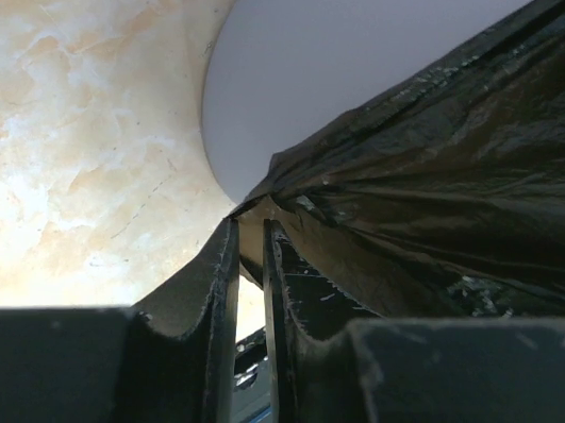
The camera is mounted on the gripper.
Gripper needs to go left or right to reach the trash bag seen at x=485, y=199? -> right
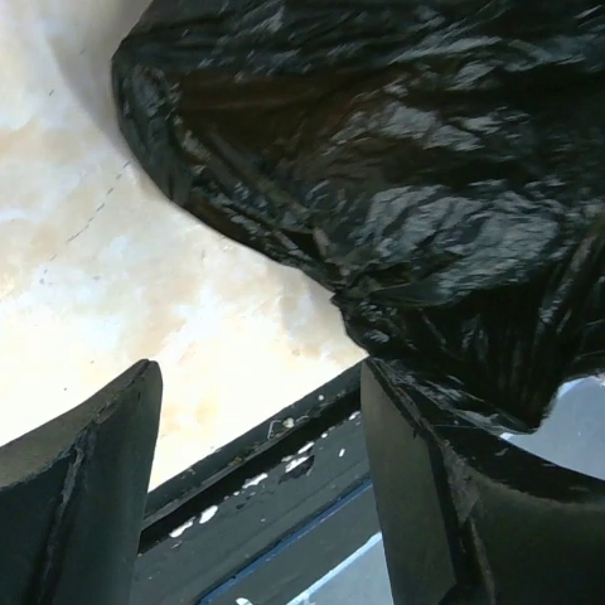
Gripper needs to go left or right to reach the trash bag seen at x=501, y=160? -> right
